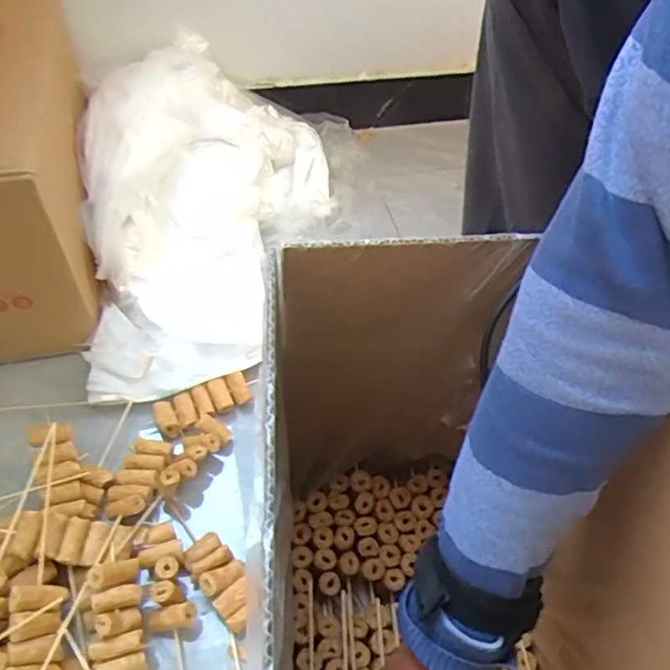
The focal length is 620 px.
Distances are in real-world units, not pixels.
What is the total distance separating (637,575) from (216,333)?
0.473 m

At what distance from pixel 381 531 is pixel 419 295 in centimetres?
23.8

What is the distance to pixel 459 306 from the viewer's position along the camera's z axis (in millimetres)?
408

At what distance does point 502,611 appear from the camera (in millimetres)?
315

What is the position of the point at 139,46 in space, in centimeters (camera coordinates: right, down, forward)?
(-24.1, -35.7, 77.5)

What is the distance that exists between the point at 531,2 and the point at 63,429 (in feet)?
1.699

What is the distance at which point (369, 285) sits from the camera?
0.387 meters

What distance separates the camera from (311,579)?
510mm

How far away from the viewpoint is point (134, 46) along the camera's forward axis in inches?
30.45

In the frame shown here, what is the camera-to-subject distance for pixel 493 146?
1.456ft

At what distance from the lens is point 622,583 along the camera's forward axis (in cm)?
33.7

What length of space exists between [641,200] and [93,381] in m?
0.542

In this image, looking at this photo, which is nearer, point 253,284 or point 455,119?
point 253,284

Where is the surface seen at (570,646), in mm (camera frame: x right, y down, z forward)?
(153, 202, 395)

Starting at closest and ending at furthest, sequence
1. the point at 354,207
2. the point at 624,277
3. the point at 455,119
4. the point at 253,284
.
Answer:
the point at 624,277, the point at 253,284, the point at 354,207, the point at 455,119

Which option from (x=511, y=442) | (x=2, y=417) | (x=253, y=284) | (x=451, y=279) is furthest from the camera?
(x=253, y=284)

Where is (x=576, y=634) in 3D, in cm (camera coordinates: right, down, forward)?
(15.4, 19.1, 38.8)

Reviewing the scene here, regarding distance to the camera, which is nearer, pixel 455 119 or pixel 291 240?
pixel 291 240

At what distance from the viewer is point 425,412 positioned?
0.482 meters

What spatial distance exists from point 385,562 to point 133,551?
0.217 m

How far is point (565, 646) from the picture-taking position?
0.403 metres

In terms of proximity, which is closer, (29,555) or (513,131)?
(513,131)

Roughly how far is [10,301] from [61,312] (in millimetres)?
49
